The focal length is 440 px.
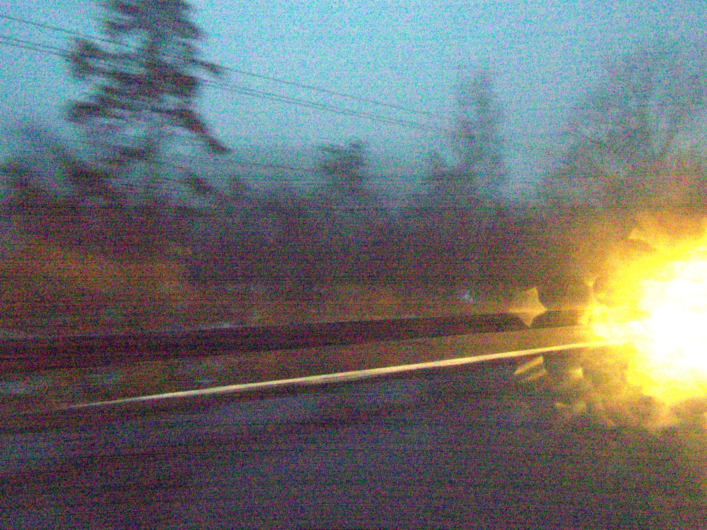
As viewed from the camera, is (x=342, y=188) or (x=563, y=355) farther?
(x=342, y=188)

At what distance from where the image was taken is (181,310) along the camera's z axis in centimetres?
1955

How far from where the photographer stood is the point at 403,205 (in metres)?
51.7

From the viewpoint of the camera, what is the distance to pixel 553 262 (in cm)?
4291

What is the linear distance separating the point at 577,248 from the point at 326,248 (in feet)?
99.1

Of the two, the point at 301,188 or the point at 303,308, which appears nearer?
the point at 303,308

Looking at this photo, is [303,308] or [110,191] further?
[110,191]

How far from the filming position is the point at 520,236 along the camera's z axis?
36345 millimetres

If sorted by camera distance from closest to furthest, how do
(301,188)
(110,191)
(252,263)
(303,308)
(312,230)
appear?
1. (303,308)
2. (110,191)
3. (301,188)
4. (312,230)
5. (252,263)

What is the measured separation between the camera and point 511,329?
8.94 metres

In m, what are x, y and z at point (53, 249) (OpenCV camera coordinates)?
(-11.12, -0.56, 15.94)

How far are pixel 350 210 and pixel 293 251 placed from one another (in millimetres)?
6967

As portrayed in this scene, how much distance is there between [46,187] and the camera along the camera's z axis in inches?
944

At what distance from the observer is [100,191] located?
2554 cm

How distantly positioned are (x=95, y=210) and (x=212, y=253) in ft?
83.7

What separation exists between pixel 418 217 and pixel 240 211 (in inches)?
948

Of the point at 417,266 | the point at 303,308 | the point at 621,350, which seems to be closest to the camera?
the point at 621,350

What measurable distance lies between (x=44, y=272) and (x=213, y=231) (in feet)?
123

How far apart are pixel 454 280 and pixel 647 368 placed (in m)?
40.6

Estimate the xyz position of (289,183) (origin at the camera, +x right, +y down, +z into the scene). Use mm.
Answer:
(-5064, -6223, 34390)

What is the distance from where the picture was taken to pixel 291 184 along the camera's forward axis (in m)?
34.4

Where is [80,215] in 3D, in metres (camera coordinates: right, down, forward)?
(-17.76, -3.08, 27.98)

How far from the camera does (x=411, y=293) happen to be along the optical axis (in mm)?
26634
